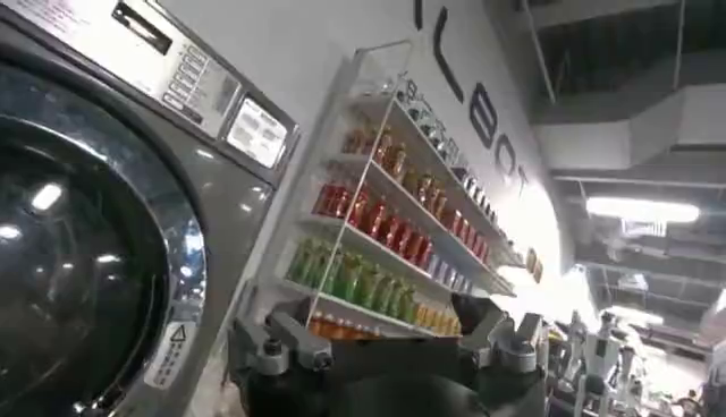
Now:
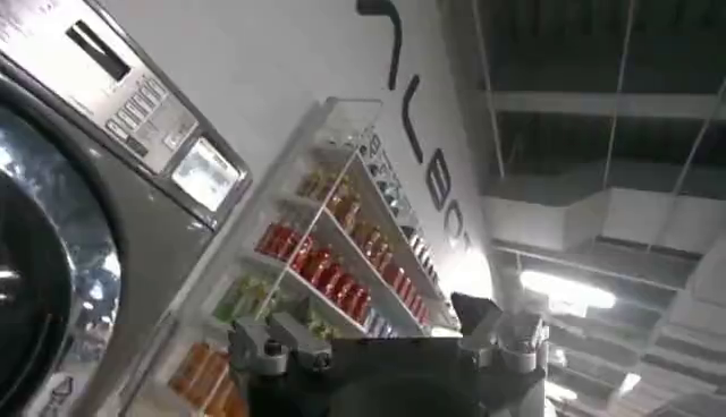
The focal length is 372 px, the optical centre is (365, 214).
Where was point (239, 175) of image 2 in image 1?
[288, 130]
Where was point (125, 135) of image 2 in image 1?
[180, 105]
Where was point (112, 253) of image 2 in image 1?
[193, 217]
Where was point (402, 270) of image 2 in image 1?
[458, 213]
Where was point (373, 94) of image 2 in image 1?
[402, 36]
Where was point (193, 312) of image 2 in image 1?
[268, 277]
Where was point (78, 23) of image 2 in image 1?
[120, 4]
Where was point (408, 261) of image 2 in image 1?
[464, 203]
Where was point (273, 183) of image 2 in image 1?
[319, 144]
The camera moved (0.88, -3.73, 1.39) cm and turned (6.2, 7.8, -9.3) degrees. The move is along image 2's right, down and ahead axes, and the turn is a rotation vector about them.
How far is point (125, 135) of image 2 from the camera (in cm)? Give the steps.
Match in image 1: (180, 105)
Lens distortion: small
Corrected for the turn = (180, 105) rotated by (-6.2, -7.8, 9.3) degrees = (138, 107)
Disparity in y = 107 - 135 = -28 px
Pixels from centre = 107 - 214 = -107 px
Depth = (focal length × move down - pixels from centre × move ahead) / disparity = (372 × (-3.73) - (-107) × 1.39) / (-28) = (-1387.56 - (-148.73)) / (-28) = -1238.83 / (-28) = 44.2 cm
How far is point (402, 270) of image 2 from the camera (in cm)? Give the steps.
Match in image 1: (458, 213)
Lens distortion: small
Corrected for the turn = (458, 213) rotated by (-6.2, -7.8, 9.3) degrees = (402, 264)
Disparity in y = 264 - 270 = -6 px, too small to triangulate
Depth ≈ 209.5 cm
